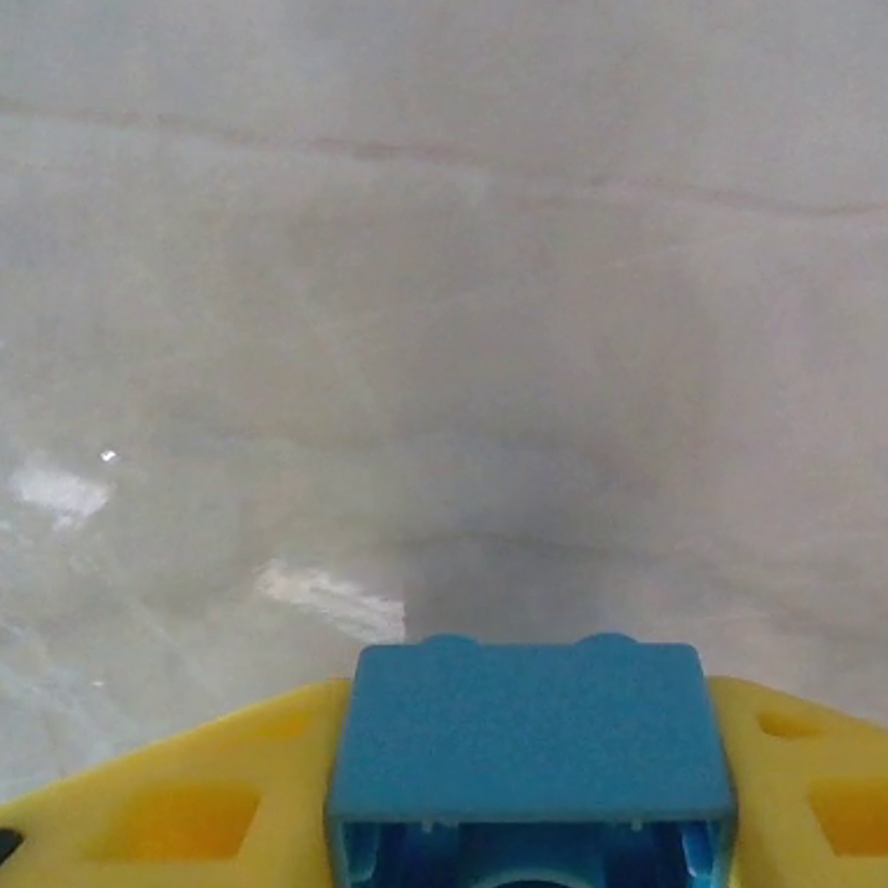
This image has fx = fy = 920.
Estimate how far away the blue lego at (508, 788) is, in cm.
7.1
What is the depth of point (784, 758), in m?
0.072
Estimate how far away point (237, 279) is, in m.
0.097
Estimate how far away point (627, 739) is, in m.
0.072
